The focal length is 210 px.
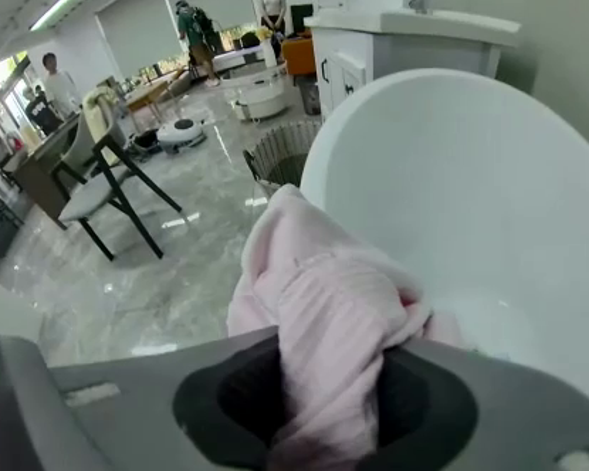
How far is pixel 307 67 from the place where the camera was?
229.0 cm

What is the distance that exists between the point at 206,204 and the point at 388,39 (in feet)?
4.20

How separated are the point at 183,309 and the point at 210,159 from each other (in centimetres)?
122.0

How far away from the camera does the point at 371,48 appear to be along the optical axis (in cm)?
40.4

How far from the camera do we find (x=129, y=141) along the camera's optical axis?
216.2 centimetres

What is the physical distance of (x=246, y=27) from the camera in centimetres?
357.5

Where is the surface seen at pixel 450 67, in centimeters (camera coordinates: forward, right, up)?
(42.3, 44.9, 49.9)

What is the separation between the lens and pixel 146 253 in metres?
1.21

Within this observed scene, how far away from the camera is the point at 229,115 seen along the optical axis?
222.7cm

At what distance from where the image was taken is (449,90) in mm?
319

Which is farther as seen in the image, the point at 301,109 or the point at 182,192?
the point at 301,109

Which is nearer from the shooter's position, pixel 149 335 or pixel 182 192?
pixel 149 335

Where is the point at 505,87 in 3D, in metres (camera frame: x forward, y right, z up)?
(0.284, 0.480, 0.342)

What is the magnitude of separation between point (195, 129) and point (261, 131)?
67.8 cm

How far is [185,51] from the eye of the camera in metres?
3.70

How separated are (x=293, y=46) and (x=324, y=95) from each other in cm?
166.5

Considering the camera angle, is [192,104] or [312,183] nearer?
[312,183]

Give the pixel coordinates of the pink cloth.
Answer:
[328,319]
